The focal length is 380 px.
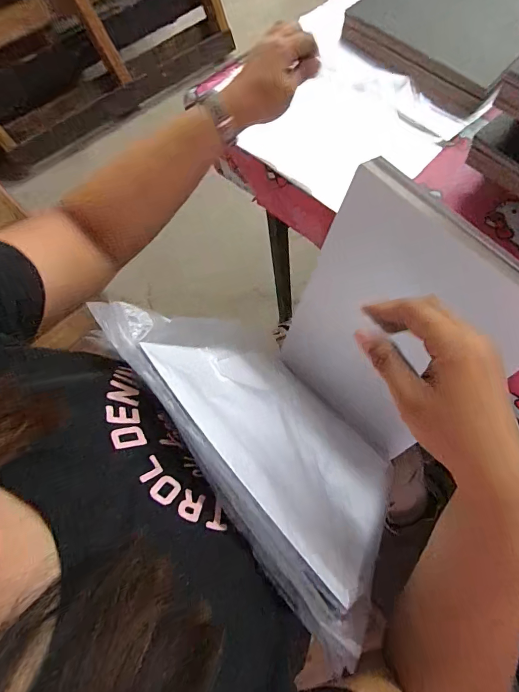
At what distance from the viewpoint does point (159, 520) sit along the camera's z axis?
0.27 m

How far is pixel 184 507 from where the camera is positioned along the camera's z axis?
0.29m

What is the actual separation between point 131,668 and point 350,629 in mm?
142

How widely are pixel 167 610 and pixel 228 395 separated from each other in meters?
0.20

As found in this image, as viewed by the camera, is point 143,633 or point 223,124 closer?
point 143,633

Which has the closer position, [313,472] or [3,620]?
[3,620]

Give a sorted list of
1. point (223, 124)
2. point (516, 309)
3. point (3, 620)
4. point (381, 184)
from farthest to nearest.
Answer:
point (223, 124) → point (381, 184) → point (516, 309) → point (3, 620)

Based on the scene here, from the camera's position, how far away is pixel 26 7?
1.30 metres

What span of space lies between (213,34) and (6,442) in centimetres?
196.4

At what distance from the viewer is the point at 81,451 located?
265 millimetres

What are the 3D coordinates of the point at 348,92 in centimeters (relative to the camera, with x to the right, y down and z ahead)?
(11.4, -32.1, 45.6)

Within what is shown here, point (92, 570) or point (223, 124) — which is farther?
point (223, 124)

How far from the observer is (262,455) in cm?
34.1

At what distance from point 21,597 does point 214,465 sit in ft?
0.42

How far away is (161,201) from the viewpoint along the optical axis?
0.44 metres

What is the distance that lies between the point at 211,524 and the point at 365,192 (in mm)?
346

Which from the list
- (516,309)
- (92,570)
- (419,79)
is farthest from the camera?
(419,79)

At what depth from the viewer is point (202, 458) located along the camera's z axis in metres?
0.29

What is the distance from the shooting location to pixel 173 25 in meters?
1.56

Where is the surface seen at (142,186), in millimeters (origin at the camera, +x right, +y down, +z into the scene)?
(-124, -175, 423)

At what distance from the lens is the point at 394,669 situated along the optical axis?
0.28 m

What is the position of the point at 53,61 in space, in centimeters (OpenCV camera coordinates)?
(-73.9, -104.3, 144.0)

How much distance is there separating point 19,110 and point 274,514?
1.80 m
